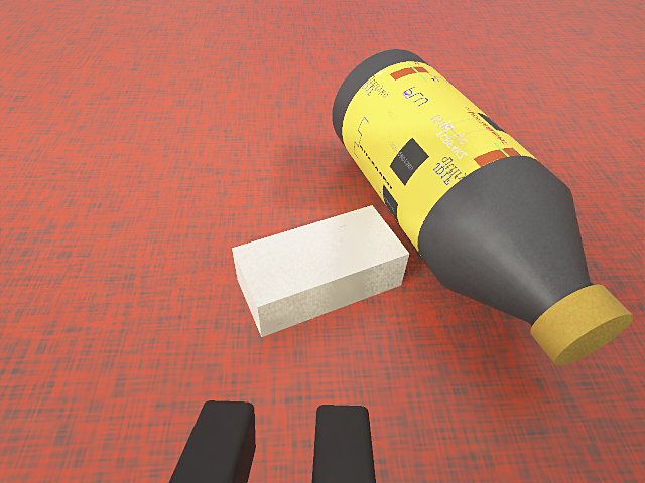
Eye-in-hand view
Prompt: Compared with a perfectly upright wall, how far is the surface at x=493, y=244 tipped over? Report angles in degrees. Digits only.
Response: 34

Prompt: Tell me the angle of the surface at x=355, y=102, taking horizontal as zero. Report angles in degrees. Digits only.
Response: 59

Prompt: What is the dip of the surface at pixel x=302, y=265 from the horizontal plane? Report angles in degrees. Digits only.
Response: 0

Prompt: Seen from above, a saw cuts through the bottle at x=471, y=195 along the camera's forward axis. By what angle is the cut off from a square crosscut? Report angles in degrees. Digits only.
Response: 69

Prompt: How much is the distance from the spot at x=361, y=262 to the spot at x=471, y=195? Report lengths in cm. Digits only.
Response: 5.1

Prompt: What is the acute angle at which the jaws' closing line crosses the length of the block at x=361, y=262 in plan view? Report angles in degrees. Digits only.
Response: 27

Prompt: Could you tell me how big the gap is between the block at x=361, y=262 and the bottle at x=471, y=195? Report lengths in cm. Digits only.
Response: 0.5

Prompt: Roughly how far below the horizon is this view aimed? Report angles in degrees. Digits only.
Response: 47

